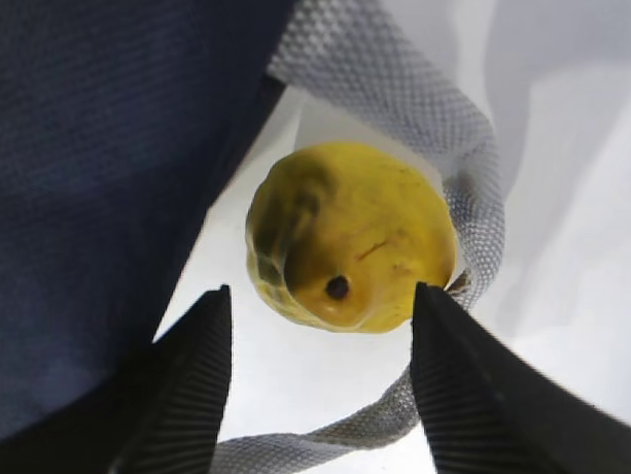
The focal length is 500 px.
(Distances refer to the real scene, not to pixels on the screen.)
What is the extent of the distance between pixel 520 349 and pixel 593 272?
41mm

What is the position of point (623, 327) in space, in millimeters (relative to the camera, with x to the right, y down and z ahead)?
(113, 33, 187)

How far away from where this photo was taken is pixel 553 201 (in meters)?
0.187

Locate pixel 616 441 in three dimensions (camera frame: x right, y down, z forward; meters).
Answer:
(0.037, 0.025, 0.064)

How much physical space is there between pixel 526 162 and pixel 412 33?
67mm

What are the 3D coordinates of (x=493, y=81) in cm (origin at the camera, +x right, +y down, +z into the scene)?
(6.7, -5.8, 18.7)

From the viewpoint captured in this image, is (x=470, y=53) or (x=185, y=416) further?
(x=470, y=53)

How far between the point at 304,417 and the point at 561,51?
0.191 m

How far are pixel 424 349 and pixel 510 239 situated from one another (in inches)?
4.11

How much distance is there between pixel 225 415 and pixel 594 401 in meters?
0.169

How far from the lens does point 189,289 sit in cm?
25.7

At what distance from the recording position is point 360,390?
9.14 inches

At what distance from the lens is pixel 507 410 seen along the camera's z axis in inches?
2.82

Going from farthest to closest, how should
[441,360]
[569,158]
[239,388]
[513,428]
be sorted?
[239,388]
[569,158]
[441,360]
[513,428]

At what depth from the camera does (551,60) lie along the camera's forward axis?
0.587 feet

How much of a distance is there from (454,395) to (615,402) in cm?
14.0

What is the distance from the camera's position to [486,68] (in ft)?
0.613

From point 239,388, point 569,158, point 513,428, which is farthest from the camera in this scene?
point 239,388

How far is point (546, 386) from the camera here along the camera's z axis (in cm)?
7.9

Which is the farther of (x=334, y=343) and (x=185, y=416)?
(x=334, y=343)

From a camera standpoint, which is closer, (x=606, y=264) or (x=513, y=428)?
(x=513, y=428)

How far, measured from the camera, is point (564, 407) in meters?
0.073

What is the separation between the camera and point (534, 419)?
0.069m
